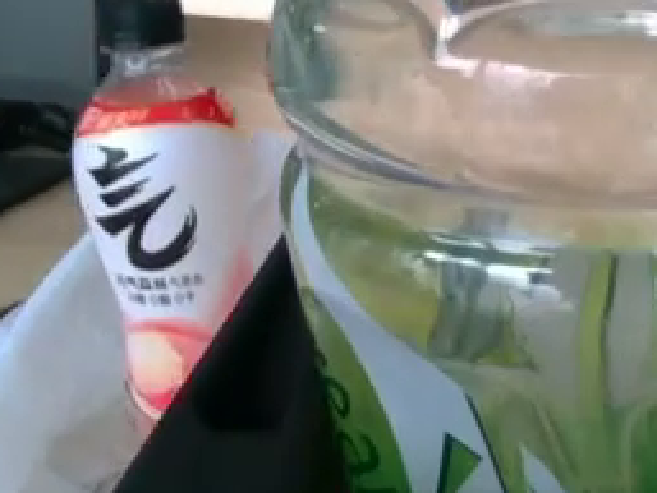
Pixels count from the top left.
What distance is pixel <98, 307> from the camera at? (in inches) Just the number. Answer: 15.7
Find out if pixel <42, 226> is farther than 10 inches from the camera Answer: yep
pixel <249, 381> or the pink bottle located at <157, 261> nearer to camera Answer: pixel <249, 381>
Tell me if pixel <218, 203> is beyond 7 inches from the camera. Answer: yep
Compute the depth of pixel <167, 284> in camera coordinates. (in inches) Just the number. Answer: 13.7
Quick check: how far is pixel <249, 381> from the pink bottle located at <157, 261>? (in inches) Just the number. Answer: 10.1
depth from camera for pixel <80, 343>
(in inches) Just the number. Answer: 15.6
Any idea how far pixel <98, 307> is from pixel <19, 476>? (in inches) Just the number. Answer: 2.9
